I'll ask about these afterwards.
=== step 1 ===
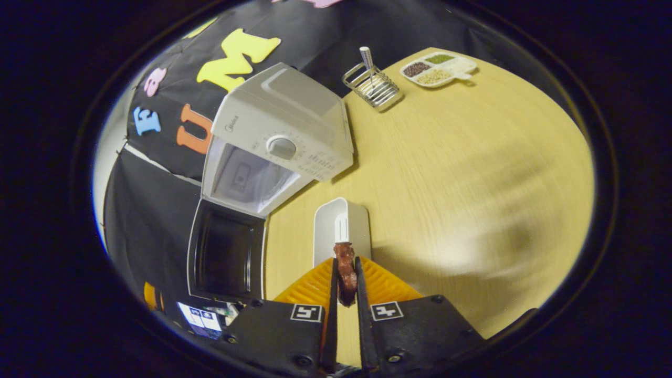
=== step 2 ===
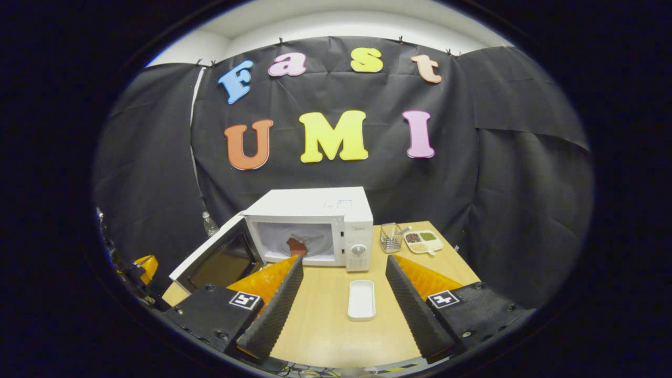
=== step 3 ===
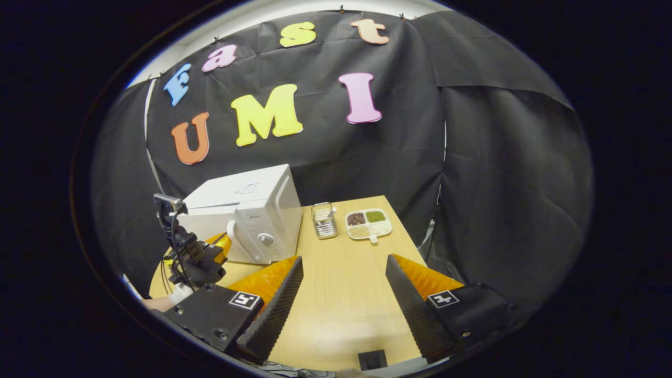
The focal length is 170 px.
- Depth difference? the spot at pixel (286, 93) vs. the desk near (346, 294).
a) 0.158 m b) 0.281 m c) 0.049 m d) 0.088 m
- b)
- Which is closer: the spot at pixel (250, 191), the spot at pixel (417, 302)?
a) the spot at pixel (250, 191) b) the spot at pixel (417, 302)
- b)
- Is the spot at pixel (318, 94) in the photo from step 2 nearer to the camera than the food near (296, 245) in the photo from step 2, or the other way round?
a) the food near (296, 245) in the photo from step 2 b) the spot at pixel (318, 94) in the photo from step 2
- a)
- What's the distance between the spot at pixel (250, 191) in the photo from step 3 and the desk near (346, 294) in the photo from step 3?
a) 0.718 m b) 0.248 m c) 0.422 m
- c)
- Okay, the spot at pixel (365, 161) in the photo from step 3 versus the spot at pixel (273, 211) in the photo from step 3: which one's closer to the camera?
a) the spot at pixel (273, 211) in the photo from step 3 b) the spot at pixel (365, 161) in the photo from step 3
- a)
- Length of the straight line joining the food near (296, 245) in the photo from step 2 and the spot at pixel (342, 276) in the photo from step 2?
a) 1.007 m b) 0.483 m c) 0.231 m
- c)
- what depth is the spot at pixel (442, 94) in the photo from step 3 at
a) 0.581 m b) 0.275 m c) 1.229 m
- a)
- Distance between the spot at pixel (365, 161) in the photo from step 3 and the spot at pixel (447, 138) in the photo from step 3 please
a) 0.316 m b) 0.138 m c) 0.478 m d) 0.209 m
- c)
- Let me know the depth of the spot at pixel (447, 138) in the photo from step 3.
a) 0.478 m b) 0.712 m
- b)
